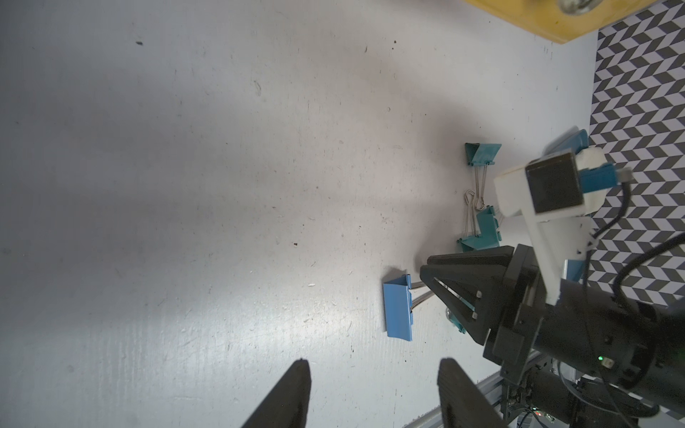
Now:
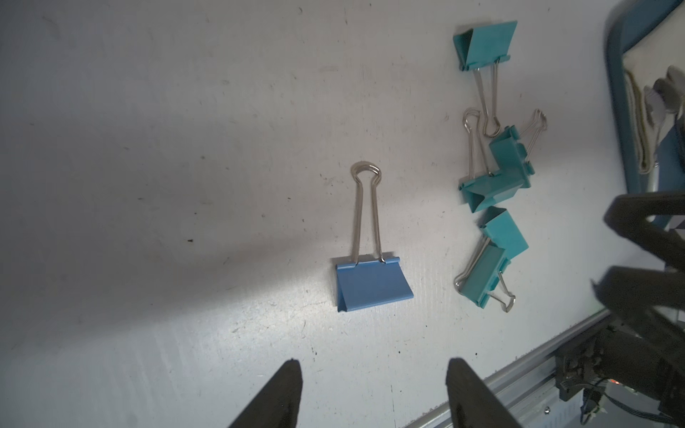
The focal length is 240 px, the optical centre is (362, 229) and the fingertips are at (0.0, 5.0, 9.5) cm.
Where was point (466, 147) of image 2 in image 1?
[464, 213]
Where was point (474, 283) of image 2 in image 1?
[459, 313]
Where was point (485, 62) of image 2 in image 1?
[481, 162]
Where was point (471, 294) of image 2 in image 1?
[457, 321]
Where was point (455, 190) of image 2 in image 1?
[455, 242]
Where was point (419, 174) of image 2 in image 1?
[436, 226]
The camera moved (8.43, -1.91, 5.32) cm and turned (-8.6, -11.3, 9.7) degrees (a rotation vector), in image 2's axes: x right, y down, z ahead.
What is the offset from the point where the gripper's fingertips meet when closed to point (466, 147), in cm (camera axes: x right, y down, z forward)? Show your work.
Same point in image 1: (464, 213)
Lens distortion: small
Corrected for the turn = (464, 213) rotated by (8.6, 11.3, -9.7) degrees = (522, 148)
Shift in x = 522 - 466 = 56 px
Pixels from centre = 522 - 362 = 160 px
Depth = (focal length * move right - pixels from centre * move ahead) / shift = (240 * 8.43 - 160 * 5.32) / 56 = (2023.2 - 851.2) / 56 = 1172 / 56 = 20.9 cm
Right of the camera: about 9.0 cm
Down from the camera: about -6.8 cm
From the fingertips = (right, down, depth) - fingertips = (9.0, -6.8, 20.9) - (0.0, 5.0, 9.5) = (9.0, -11.8, 11.4) cm
Between the fingers? no
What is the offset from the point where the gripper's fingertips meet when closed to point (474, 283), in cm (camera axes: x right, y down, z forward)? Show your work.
Same point in image 1: (459, 313)
Lens distortion: small
Corrected for the turn = (459, 313) rotated by (8.6, 11.3, -9.7) degrees = (526, 259)
Shift in x = 526 - 474 = 52 px
Pixels from centre = 526 - 362 = 164 px
Depth = (focal length * move right - pixels from centre * move ahead) / shift = (240 * 8.43 - 164 * 5.32) / 52 = (2023.2 - 872.48) / 52 = 1150.72 / 52 = 22.1 cm
Right of the camera: about 10.2 cm
Down from the camera: about 4.6 cm
From the fingertips = (right, down, depth) - fingertips = (10.2, 4.6, 22.1) - (0.0, 5.0, 9.5) = (10.2, -0.4, 12.6) cm
Between the fingers? no
